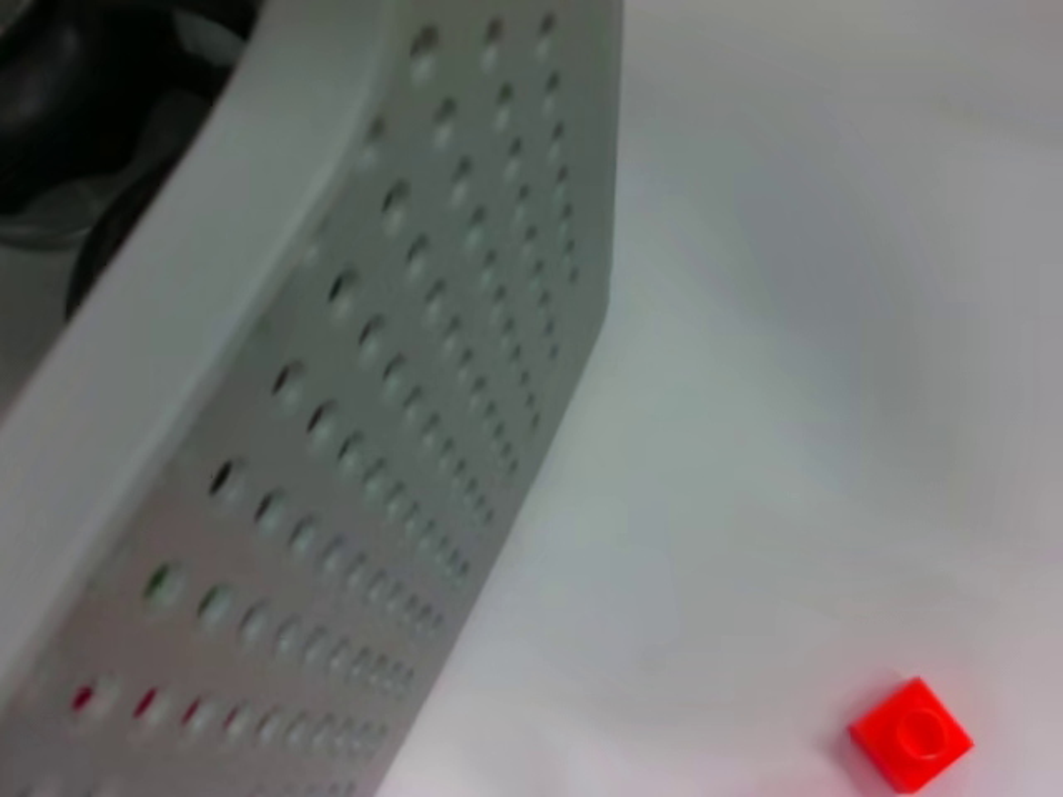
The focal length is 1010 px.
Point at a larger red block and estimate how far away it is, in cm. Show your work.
Position in the image: (909, 738)
Edge pixels: (875, 766), (944, 709)
Span in the image = √((944 − 875)² + (766 − 709)²) = 89 px
True span ≈ 1.7 cm
Depth = focal length × true span ÷ span in the image = 1010 × 1.7 ÷ 89 = 19.3 cm
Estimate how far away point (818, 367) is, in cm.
22.4
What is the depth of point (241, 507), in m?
0.098
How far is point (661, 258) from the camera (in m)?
0.237
